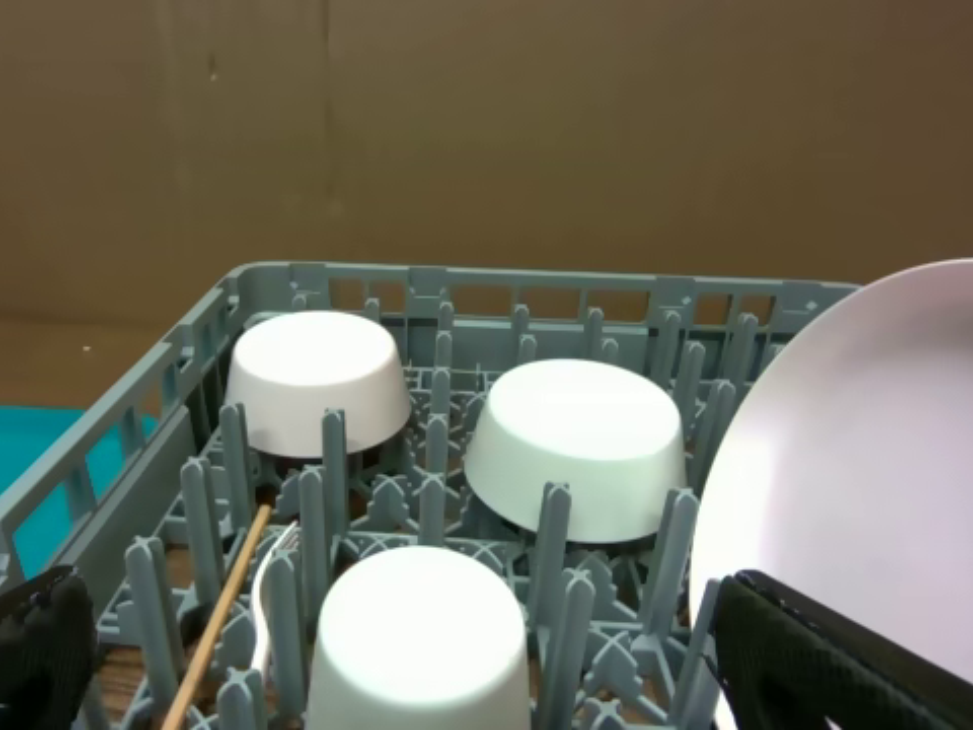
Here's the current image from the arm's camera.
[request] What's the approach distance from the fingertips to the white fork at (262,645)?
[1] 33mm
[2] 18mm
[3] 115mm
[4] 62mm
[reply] 3
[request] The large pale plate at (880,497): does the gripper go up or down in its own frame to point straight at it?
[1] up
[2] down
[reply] 2
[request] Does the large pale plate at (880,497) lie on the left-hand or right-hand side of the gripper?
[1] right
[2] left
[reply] 1
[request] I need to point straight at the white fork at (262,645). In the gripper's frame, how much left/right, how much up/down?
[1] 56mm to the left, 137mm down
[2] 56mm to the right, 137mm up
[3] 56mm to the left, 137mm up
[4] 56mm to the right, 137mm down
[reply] 1
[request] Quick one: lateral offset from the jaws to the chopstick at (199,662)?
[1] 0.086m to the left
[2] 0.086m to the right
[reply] 1
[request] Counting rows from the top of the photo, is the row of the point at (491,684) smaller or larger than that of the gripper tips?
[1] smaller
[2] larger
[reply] 2
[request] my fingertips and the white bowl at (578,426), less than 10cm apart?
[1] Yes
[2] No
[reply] 2
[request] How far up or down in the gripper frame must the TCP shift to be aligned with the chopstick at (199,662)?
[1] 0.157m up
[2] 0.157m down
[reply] 2
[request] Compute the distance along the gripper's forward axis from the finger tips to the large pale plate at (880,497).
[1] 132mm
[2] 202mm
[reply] 1
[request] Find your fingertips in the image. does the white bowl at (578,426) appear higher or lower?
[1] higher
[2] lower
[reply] 1
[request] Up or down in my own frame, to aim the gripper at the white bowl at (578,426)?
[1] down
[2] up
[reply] 1
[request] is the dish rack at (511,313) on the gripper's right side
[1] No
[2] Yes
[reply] 2
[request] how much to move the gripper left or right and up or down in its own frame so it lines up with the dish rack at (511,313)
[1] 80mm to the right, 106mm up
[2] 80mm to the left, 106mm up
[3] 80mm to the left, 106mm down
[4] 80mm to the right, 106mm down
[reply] 4
